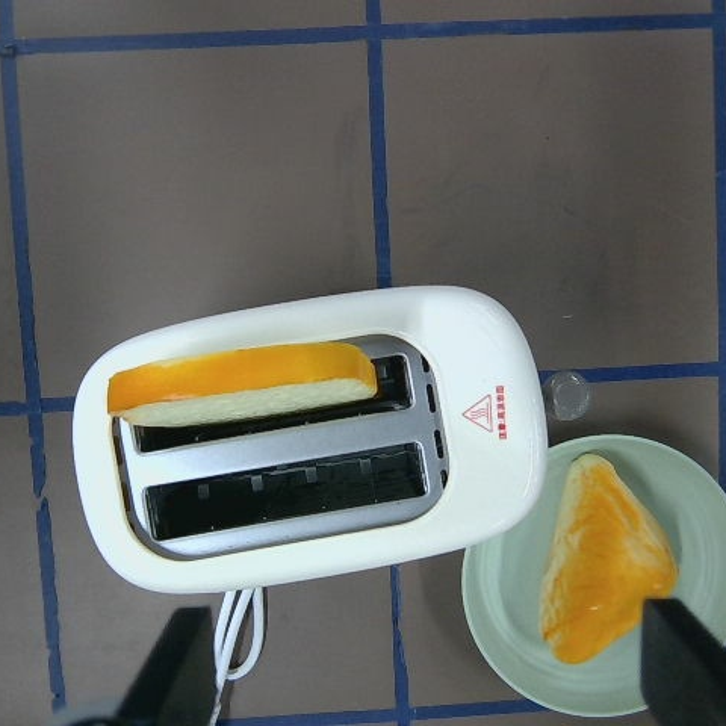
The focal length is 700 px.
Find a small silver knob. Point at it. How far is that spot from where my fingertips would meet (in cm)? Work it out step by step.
Where the fingertips would meet: pixel (424, 621), depth ≈ 16.0 cm
Small silver knob: pixel (570, 395), depth ≈ 35.1 cm
Forward = object depth - fingertip depth = 35.1 - 16.0 = 19.1 cm
Right of the fingertips ≈ 8.7 cm
Down from the fingertips ≈ -4.1 cm
Total distance = √(forward² + right² + down²) = √(19.1² + 8.7² + (-4.1)²) = 21.4 cm
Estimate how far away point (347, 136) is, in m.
0.477
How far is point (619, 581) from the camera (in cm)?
45.6
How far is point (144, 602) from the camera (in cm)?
49.8
